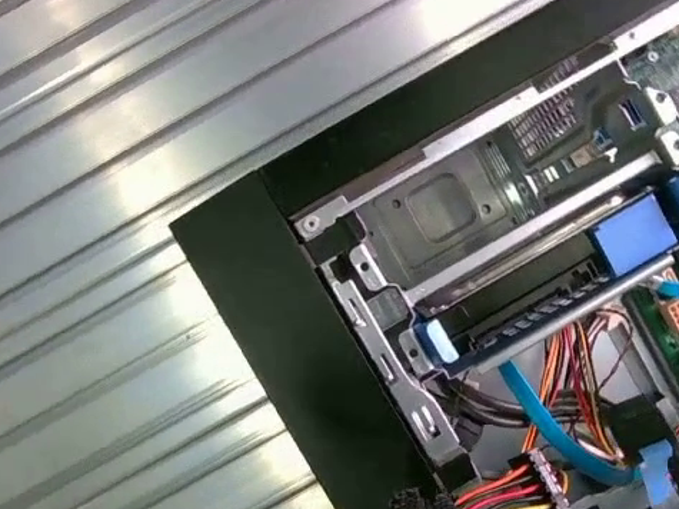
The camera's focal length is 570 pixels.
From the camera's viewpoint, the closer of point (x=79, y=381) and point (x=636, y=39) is point (x=636, y=39).
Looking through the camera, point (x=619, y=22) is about 7 inches away.
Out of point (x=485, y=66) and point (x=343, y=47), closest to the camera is point (x=485, y=66).
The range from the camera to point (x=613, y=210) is 8 inches.
